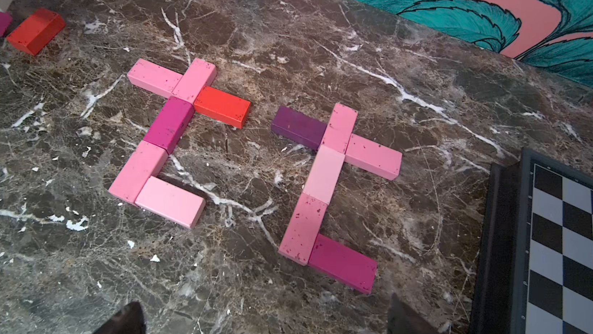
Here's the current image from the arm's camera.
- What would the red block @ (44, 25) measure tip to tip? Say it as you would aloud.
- sixty-three millimetres
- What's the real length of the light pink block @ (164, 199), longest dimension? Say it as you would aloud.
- sixty-three millimetres
